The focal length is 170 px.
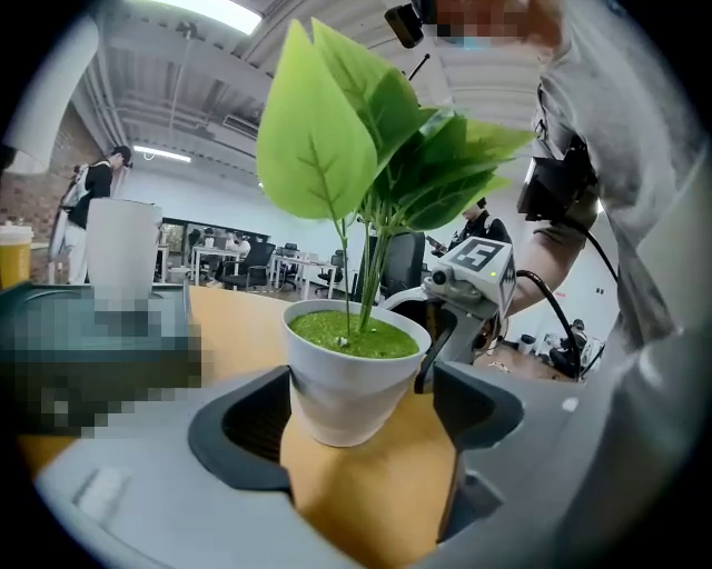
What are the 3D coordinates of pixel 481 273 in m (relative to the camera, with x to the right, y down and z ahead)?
(0.127, -0.009, 0.154)

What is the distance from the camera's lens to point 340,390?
0.093m

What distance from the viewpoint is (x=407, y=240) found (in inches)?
30.82

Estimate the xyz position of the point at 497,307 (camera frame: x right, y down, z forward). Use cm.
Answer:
(14.3, 2.6, 14.4)

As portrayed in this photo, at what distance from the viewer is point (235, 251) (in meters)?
2.720

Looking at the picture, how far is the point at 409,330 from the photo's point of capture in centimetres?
14.3

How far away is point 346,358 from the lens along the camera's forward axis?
0.267ft

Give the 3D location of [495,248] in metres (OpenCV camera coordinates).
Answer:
(0.163, -0.041, 0.168)

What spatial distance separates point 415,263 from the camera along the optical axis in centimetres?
74.2

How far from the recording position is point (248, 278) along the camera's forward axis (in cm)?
187.4

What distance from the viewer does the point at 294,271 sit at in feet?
14.491

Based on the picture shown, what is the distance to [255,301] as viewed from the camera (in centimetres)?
39.9
